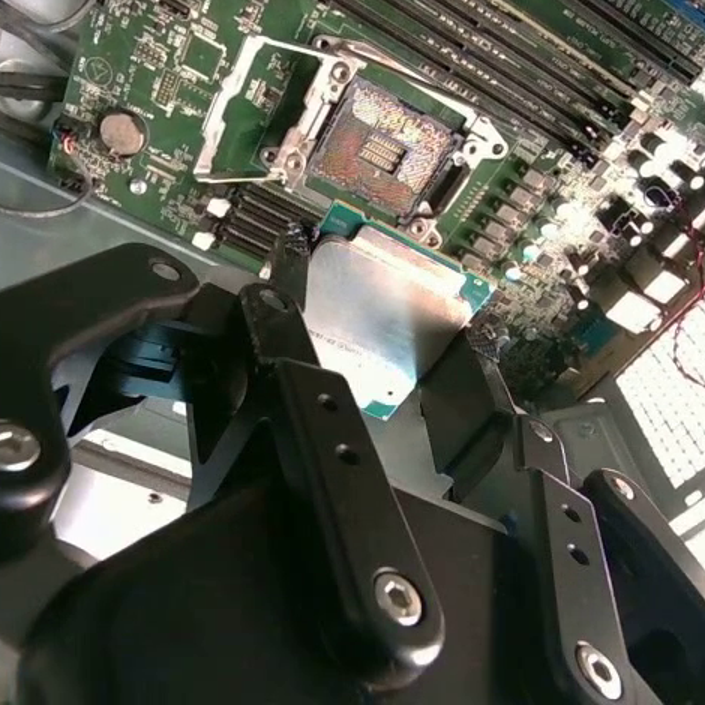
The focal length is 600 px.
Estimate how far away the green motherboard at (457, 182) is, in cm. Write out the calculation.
Physical span ≈ 29.6 cm
Edge pixels: (95, 182), (702, 182)
Span in the image = 702 - 95 = 607 px
Depth = focal length * physical span / span in the image = 600 * 29.6 / 607 = 29.3 cm
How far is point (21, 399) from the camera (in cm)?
6.9
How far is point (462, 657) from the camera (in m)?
0.07
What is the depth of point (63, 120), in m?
0.27
